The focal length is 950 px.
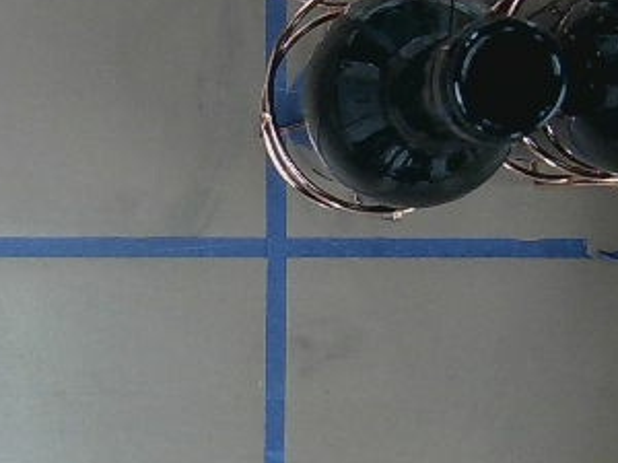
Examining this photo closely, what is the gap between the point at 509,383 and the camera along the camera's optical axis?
475mm

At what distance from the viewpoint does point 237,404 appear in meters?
0.47

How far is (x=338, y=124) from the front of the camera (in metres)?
0.30

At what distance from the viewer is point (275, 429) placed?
468mm

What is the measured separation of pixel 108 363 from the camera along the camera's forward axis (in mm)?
461

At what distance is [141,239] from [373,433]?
150mm

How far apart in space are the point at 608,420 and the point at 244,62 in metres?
0.25

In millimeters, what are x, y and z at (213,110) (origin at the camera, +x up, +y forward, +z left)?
(58, 461, 46)

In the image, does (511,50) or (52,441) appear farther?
(52,441)

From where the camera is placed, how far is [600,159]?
321 mm

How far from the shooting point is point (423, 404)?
1.549 feet

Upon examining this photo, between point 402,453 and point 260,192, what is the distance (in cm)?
14.8

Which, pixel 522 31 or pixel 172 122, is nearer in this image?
pixel 522 31

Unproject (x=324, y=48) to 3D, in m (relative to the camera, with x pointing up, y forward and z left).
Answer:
(0.059, 0.310, -0.005)

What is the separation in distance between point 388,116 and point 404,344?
0.21 m

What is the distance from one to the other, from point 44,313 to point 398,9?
0.25 m

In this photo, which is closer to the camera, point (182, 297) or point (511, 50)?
point (511, 50)

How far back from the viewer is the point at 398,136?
28.4 centimetres

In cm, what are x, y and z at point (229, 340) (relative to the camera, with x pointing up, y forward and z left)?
(-5.4, 46.5, 3.9)

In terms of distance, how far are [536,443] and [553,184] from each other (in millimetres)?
130

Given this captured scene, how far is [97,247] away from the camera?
0.46 metres
